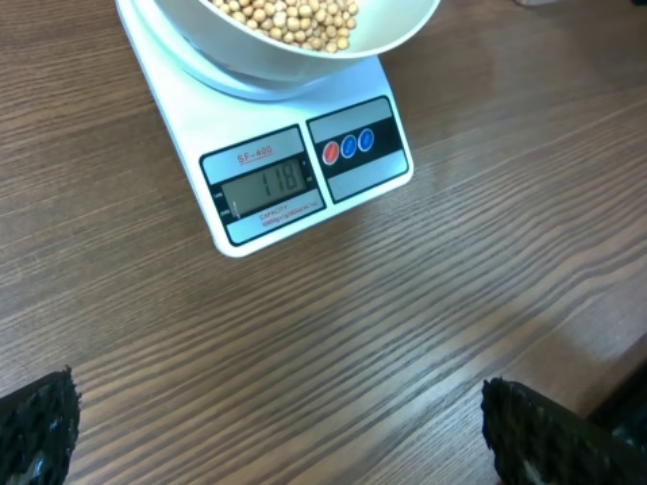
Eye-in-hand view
For pixel (558, 464) and the flat white square scale @ (304, 161), whose distance to the camera is larger?
1) the flat white square scale @ (304, 161)
2) pixel (558, 464)
1)
Can you tell if pixel (585, 319) is closer to the camera than pixel (255, 68)?
1) Yes
2) No
2)
What's the range from the camera to pixel (574, 246)?
1) 40.4 cm
2) 10.2 cm
3) 20.4 cm
1)
Work out how far pixel (312, 424) is from the camera's viewpoint.
1) 55.3 cm
2) 27.7 cm
2)
